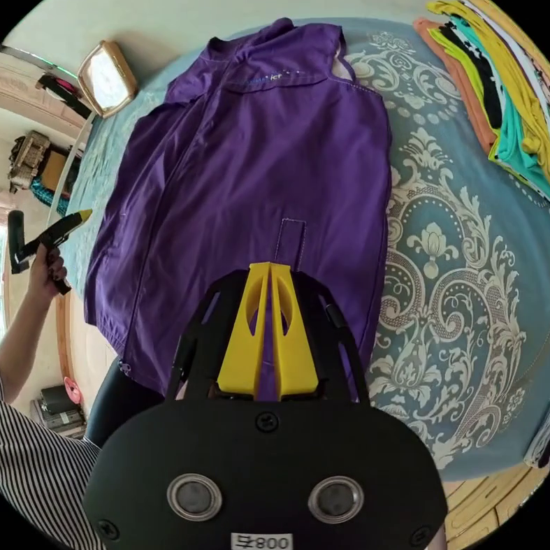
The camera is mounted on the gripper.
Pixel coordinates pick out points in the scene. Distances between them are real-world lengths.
The distance of the spot at x=189, y=257 from the spot at x=247, y=131 is about 172 mm.
The range from the camera to the spot at x=159, y=149 is 261 mm.
Along the camera's viewing axis, the spot at x=189, y=257 is 212 mm out.
Seen from the camera, the spot at x=140, y=284 lies further off than the spot at x=298, y=323 by about 147 mm.
Depth-wise, of the spot at x=316, y=222 and the spot at x=247, y=131, the nearer is the spot at x=316, y=222.
Judging by eye, the spot at x=428, y=363 is 132 mm from the camera.
